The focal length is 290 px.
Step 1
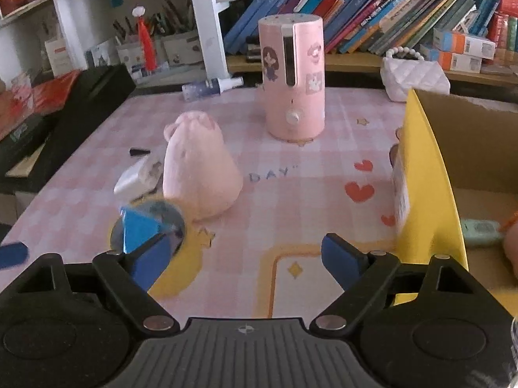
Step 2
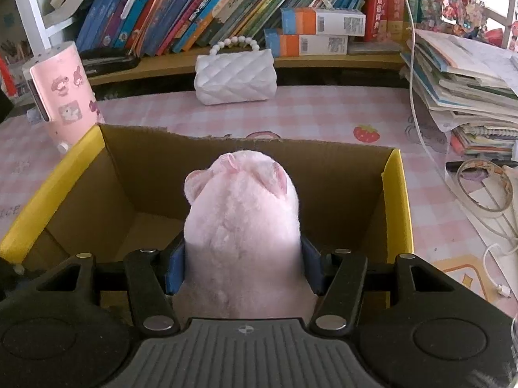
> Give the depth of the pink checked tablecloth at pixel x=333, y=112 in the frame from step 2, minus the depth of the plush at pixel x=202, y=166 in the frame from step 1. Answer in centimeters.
14.7 cm.
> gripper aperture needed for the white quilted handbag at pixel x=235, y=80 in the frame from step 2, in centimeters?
12.0 cm.
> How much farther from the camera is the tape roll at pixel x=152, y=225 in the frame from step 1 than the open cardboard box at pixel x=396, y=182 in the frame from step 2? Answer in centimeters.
6.6 cm.
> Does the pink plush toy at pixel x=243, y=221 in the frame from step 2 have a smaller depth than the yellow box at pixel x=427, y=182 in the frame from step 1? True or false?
True.
